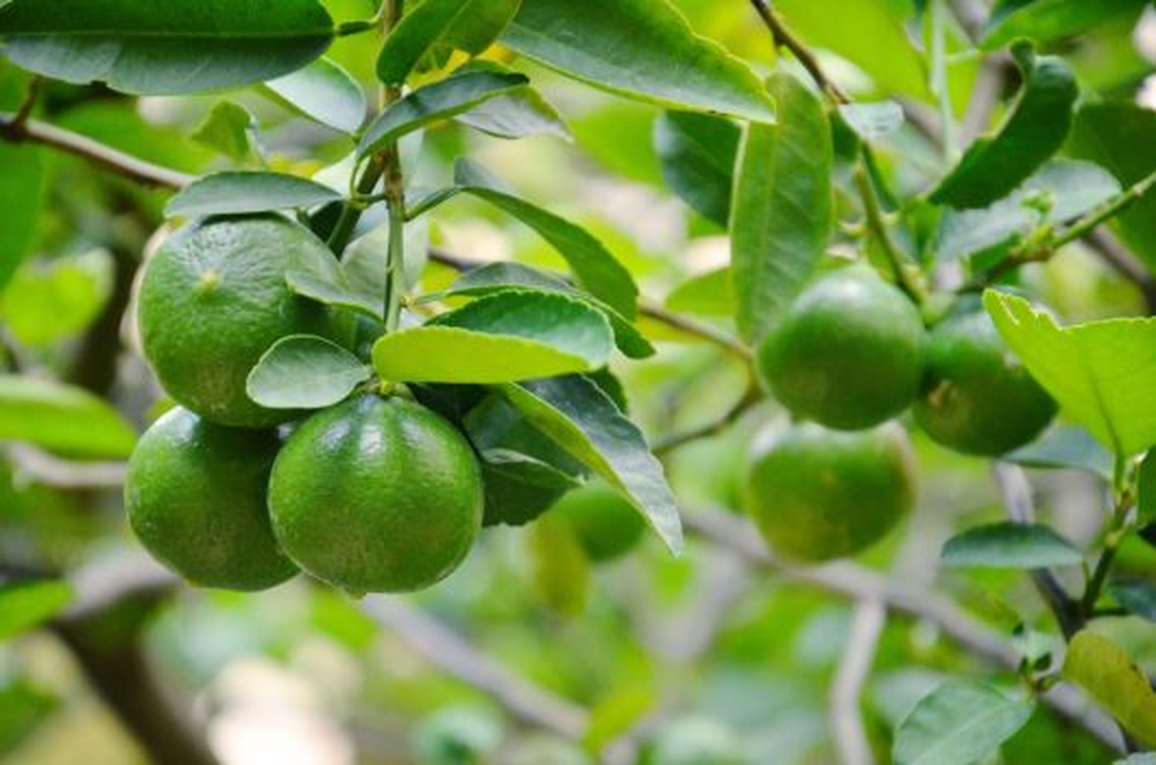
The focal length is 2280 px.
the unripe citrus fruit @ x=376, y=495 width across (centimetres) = 5
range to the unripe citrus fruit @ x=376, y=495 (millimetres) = 521
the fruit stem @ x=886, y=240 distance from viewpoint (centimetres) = 67
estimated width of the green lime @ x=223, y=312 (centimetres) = 5
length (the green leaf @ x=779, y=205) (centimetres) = 7
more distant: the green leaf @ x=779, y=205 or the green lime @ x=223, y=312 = green leaf
